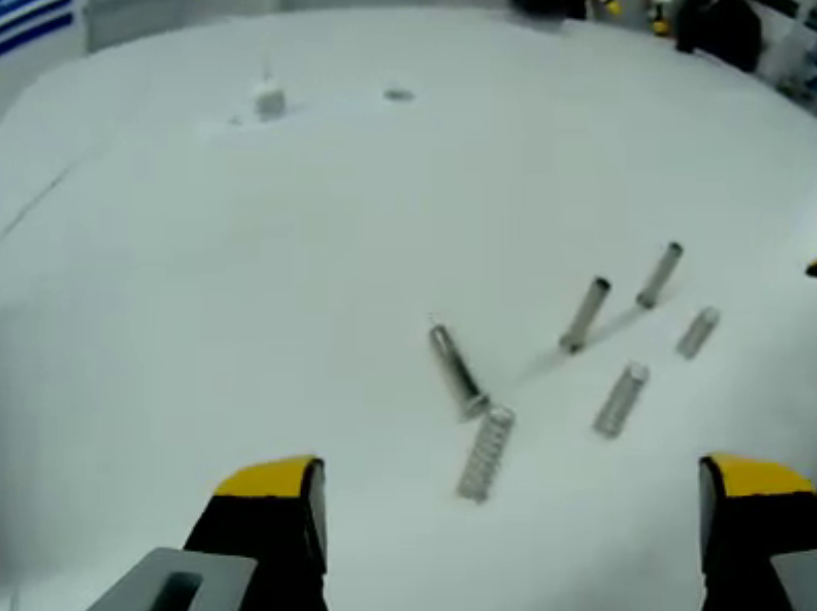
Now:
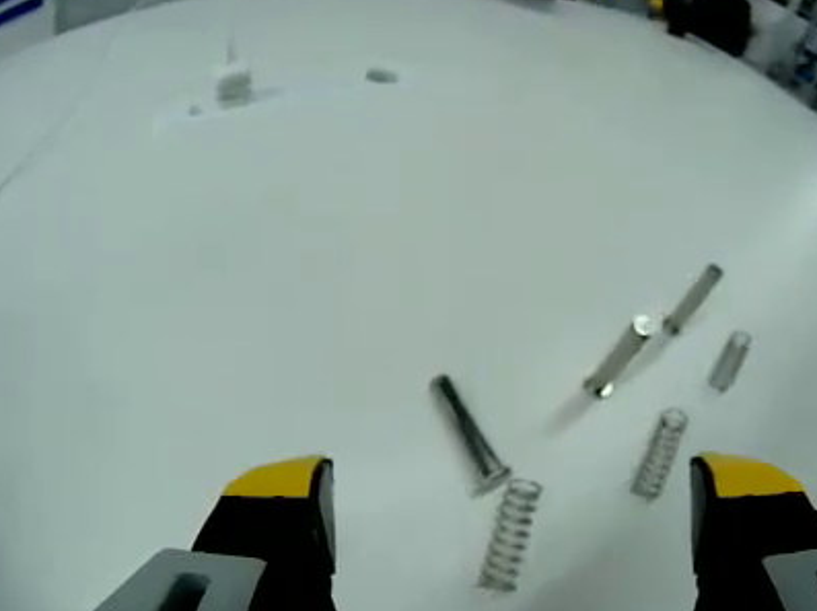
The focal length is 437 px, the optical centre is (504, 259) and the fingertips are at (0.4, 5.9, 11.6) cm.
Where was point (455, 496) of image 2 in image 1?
[445, 424]
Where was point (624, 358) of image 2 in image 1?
[590, 315]
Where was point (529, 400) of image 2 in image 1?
[512, 348]
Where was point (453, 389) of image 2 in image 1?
[448, 335]
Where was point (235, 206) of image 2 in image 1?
[273, 200]
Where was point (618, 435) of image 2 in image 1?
[586, 384]
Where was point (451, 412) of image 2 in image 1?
[446, 353]
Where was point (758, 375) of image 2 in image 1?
[726, 347]
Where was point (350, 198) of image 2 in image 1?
[371, 194]
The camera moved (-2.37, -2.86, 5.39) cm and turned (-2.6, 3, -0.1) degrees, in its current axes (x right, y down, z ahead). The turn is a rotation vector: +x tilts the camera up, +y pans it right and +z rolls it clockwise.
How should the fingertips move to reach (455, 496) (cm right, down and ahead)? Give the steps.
Match in image 1: (445, 424)
Lens distortion: too large to triangulate
Estimated depth ≈ 17.4 cm
Right of the camera ≈ -2.2 cm
Down from the camera ≈ 10.6 cm
From the fingertips = (right, down, depth) - fingertips = (-2.2, 10.6, 17.4) - (0.4, 5.9, 11.6) = (-2.6, 4.7, 5.8) cm
Between the fingers? no
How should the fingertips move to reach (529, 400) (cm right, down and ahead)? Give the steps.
Match in image 1: (512, 348)
Lens distortion: small
Corrected for the turn = (512, 348) rotated by (2.6, -3, 0.1) degrees = (489, 328)
Shift in y = 328 - 400 = -72 px
Pixels from centre = 328 - 259 = 69 px
Depth = (focal length × move down - pixels from centre × move ahead) / shift = (437 × (-2.86) - 69 × 5.39) / (-72) = (-1249.82 - 371.91) / (-72) = -1621.73 / (-72) = 22.5 cm
Right of the camera ≈ 1.3 cm
Down from the camera ≈ 7.5 cm
From the fingertips = (right, down, depth) - fingertips = (1.3, 7.5, 22.5) - (0.4, 5.9, 11.6) = (0.9, 1.6, 10.9) cm
Between the fingers? no
